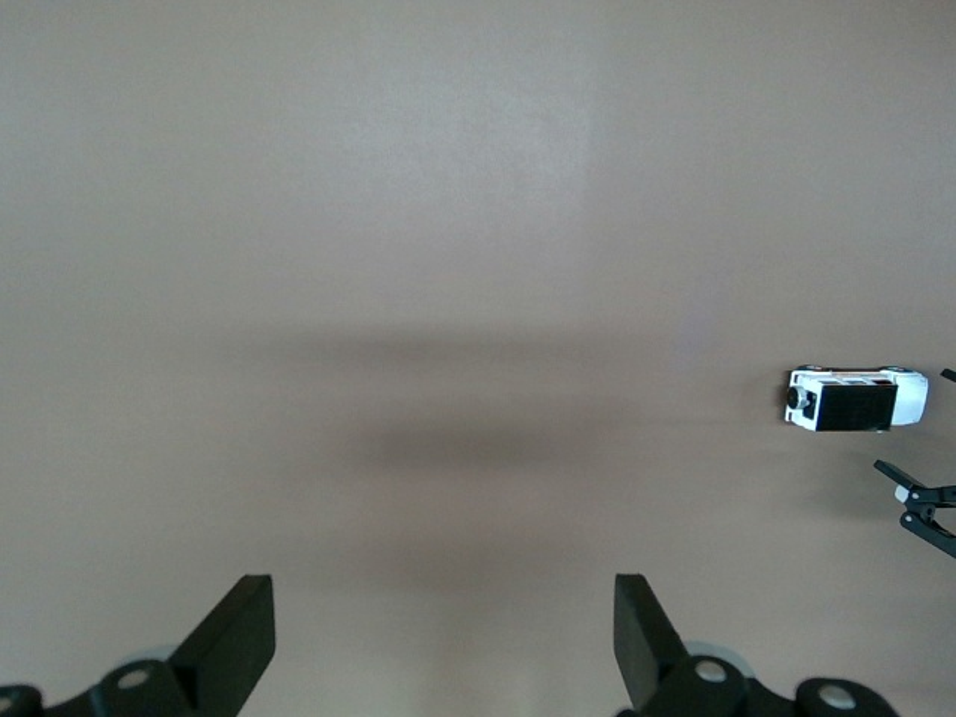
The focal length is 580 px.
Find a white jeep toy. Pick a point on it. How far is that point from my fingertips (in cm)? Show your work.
Where the fingertips would meet: pixel (446, 583), depth ~ 16.4 cm
White jeep toy: pixel (828, 399), depth ~ 49.7 cm
Forward = object depth - fingertip depth = 49.7 - 16.4 = 33.3 cm
Right of the fingertips ~ 30.9 cm
Down from the fingertips ~ -3.2 cm
Straight-line distance = sqrt(forward**2 + right**2 + down**2) = sqrt(33.3**2 + 30.9**2 + (-3.2)**2) = 45.5 cm
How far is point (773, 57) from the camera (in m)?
0.470
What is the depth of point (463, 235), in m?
0.497
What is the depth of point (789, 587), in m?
0.593
